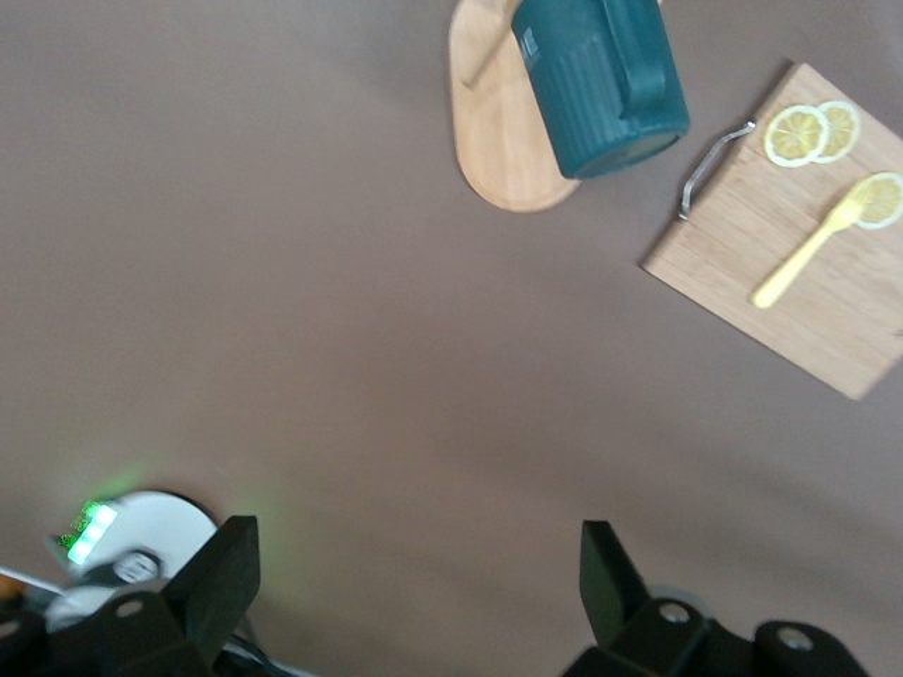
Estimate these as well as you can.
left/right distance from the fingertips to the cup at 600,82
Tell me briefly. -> Approximately 8.6 cm right.
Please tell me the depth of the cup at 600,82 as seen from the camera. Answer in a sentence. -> Its depth is about 28.4 cm.
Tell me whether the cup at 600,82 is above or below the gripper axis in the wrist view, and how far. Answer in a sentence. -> Shift 18.8 cm up to line up.
